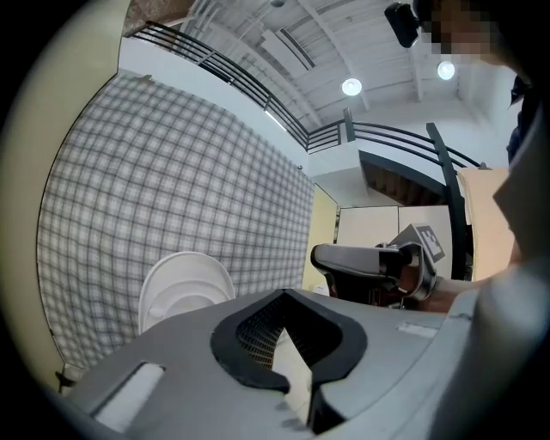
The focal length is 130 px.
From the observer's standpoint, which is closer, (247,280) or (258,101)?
(247,280)

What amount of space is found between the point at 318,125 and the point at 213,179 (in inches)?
180.88

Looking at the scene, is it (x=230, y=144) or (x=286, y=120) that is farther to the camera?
(x=286, y=120)

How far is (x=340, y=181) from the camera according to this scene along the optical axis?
2524mm

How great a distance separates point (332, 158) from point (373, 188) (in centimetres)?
142.0

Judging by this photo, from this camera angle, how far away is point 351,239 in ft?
5.851

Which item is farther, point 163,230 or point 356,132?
point 356,132

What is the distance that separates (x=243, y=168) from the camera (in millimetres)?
792

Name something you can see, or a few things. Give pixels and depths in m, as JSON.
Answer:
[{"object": "lid", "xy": [184, 289], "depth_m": 0.348}]

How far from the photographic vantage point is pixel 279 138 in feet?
6.721

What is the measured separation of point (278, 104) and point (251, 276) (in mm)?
3013

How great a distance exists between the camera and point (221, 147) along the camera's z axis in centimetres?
67.6

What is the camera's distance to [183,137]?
1.731 feet

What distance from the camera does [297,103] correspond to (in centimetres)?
309.1

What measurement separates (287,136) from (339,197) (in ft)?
6.424

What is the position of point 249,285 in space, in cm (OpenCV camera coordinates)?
(-19.0, 43.8, 82.0)

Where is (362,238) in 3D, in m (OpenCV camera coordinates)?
(1.223, 0.247, 1.683)

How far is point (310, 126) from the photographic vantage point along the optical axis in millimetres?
3741
